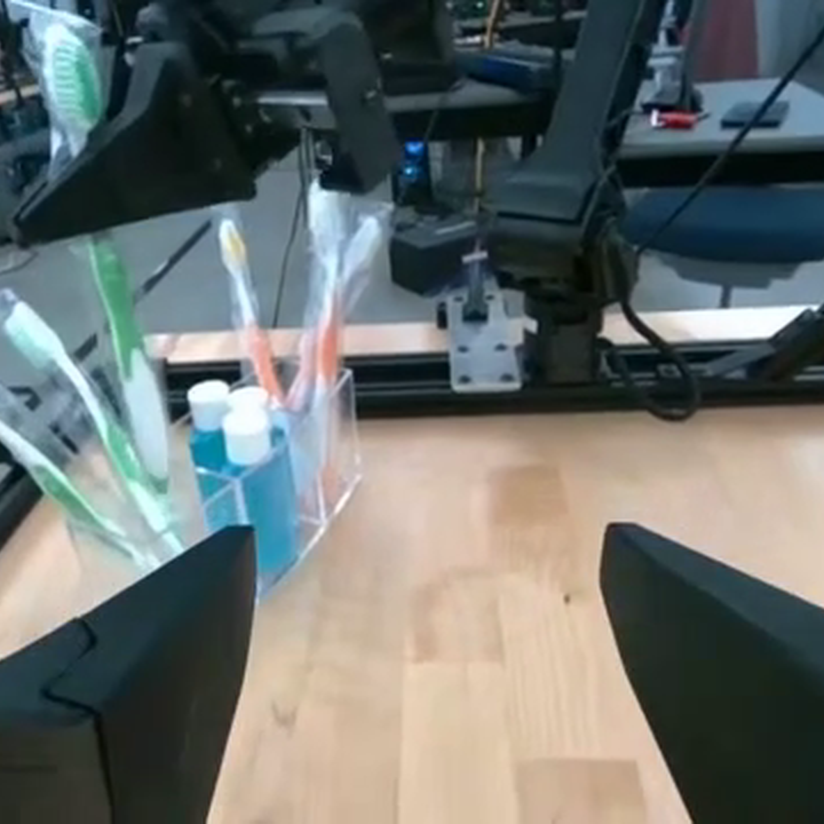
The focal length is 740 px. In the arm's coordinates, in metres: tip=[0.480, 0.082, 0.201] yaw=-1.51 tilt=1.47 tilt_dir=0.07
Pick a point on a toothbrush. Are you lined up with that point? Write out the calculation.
Toothbrush: pixel (67, 67)
Where the gripper would land if lowered vertically: below the image
Error right in the image ~ -0.101 m
Error up in the image ~ 0.185 m
Image right, in the arm's axes = (cos(yaw), sin(yaw)) = (cos(-1.51), sin(-1.51)) = (0.061, -0.998)
Image up, in the arm's axes = (-sin(yaw), cos(yaw)) = (0.998, 0.061)
Move = error right * image right + error up * image up = -0.101 * (0.061, -0.998) + 0.185 * (0.998, 0.061) = (0.178, 0.112) m
Goal = tip + move = (0.480, 0.082) + (0.178, 0.112) = (0.658, 0.194) m
Length of the move = sqrt(0.178**2 + 0.112**2) = 0.210 m
Lined up (within 0.02 m)? 0.210 >= 0.02, so no
